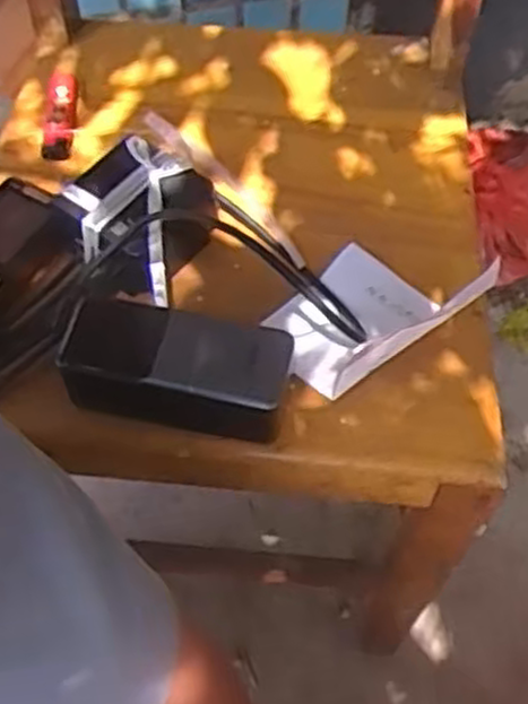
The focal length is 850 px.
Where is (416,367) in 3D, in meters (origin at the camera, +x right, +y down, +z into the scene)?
(0.096, 0.010, 0.539)

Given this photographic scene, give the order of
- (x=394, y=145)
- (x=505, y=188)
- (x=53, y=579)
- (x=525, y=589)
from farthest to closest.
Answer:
(x=505, y=188)
(x=525, y=589)
(x=394, y=145)
(x=53, y=579)

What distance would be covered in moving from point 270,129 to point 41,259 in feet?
0.659

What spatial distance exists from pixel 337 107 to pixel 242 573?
0.368 metres

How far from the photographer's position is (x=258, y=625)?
2.856ft

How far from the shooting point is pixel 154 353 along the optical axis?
49.2 centimetres

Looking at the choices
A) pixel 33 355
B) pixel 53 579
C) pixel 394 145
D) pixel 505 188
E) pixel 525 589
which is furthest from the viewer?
pixel 505 188

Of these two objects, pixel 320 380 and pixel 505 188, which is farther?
pixel 505 188

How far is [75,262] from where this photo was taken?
1.878 ft

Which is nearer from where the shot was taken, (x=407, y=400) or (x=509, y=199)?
(x=407, y=400)

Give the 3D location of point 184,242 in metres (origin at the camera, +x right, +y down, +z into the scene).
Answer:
(-0.052, -0.072, 0.570)

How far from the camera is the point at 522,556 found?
0.907 meters

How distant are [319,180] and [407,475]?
0.230 metres

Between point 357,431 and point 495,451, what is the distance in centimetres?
8.3

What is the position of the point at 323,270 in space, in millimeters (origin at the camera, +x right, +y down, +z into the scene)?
(40, -54, 579)

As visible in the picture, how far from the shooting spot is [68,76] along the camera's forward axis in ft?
2.182

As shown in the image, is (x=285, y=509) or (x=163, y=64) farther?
(x=285, y=509)

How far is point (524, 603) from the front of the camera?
0.880 meters

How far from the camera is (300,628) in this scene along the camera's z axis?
86.7cm

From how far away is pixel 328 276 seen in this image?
0.573 metres

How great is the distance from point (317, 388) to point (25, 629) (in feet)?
0.946

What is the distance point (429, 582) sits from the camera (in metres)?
0.651

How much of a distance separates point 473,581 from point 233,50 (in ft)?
1.886
